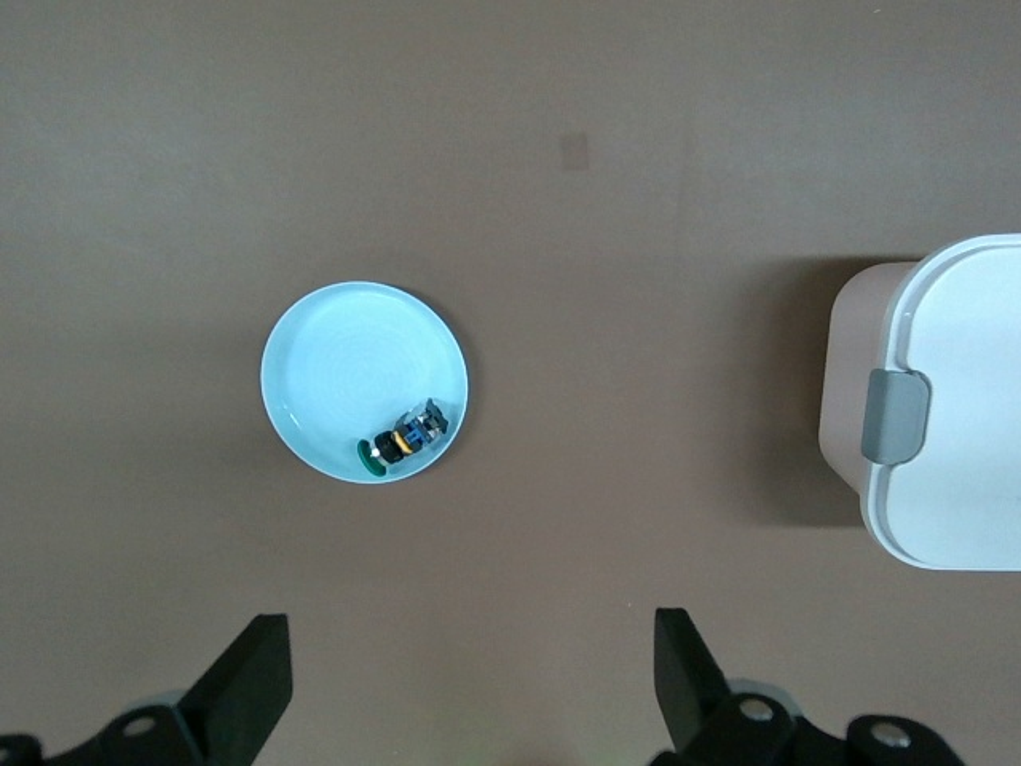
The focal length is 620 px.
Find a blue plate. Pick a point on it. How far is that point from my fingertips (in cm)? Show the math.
Where the fingertips would meet: pixel (476, 623), depth ≈ 16.4 cm
Blue plate: pixel (359, 351), depth ≈ 55.8 cm
Ahead = object depth − fingertip depth = 55.8 − 16.4 = 39.4 cm
Right of the fingertips ≈ -13.0 cm
Down from the fingertips ≈ -9.7 cm
Distance = √(ahead² + right² + down²) = √(39.4² + (-13.0)² + (-9.7)²) = 42.6 cm
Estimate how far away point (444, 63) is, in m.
0.502
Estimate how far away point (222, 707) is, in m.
0.116
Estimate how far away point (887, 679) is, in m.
0.631
